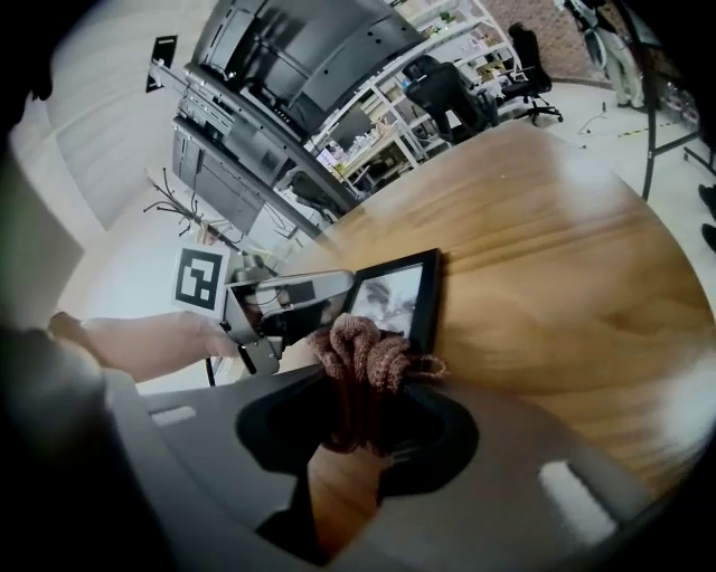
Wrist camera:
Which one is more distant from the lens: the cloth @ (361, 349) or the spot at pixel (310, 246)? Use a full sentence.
Comparing the cloth @ (361, 349) with the spot at pixel (310, 246), the object at greater depth is the spot at pixel (310, 246).

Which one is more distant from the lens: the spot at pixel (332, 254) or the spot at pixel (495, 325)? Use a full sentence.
Comparing the spot at pixel (332, 254) with the spot at pixel (495, 325), the object at greater depth is the spot at pixel (332, 254).

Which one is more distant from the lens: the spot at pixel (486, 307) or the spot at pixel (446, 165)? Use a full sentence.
Comparing the spot at pixel (486, 307) with the spot at pixel (446, 165), the object at greater depth is the spot at pixel (446, 165).

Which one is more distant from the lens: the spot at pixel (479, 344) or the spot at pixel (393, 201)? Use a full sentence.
Comparing the spot at pixel (479, 344) with the spot at pixel (393, 201), the object at greater depth is the spot at pixel (393, 201).

